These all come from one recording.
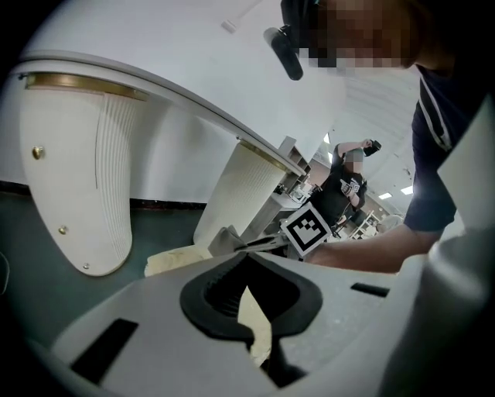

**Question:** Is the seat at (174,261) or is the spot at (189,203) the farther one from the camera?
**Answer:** spot at (189,203)

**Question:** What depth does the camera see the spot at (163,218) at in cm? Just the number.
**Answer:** 76.2

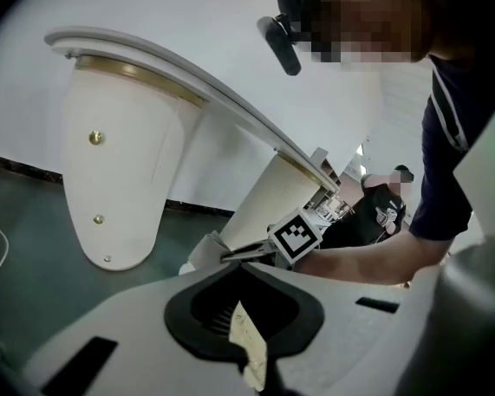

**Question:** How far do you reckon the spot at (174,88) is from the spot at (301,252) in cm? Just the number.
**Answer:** 38.3

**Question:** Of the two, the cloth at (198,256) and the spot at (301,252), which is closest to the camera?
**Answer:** spot at (301,252)

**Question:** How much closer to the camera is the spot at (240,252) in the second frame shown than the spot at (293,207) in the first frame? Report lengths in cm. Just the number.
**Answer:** 100.6

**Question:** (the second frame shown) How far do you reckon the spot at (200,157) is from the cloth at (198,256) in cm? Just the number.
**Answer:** 66.5

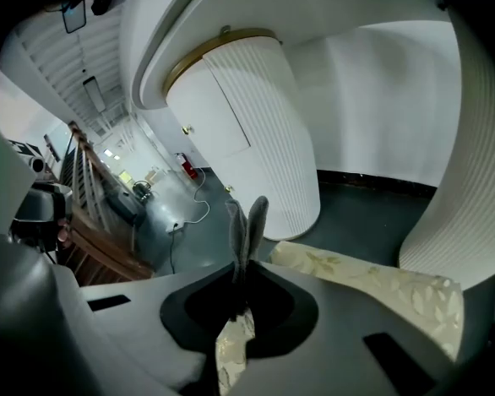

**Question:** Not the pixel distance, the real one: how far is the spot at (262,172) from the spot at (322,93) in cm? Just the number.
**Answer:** 47.4

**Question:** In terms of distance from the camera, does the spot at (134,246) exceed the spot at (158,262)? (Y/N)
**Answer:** Y

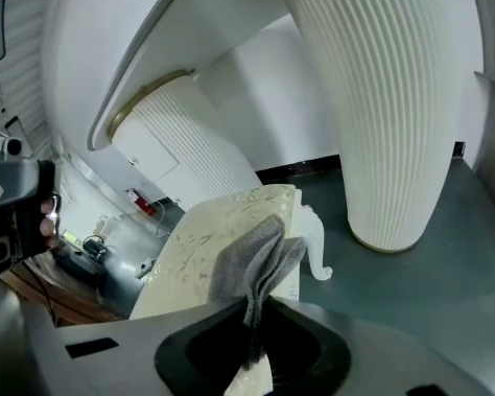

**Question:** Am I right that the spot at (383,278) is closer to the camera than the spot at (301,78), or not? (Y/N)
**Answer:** Y

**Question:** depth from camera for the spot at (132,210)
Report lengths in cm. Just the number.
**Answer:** 275.0

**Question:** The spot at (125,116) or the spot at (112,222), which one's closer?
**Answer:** spot at (125,116)

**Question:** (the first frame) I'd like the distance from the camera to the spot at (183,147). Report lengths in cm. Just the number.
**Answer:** 65.9

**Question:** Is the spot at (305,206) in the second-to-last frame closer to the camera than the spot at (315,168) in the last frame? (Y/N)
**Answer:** Y

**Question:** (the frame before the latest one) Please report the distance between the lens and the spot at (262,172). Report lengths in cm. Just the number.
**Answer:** 34.3

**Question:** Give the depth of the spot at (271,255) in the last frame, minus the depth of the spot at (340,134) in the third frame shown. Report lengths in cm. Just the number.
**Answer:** -38.2

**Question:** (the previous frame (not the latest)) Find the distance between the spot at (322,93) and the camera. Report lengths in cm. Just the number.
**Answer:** 40.8

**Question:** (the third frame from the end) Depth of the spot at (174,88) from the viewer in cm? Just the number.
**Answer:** 19.7

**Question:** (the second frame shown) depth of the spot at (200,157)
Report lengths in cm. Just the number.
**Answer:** 77.5

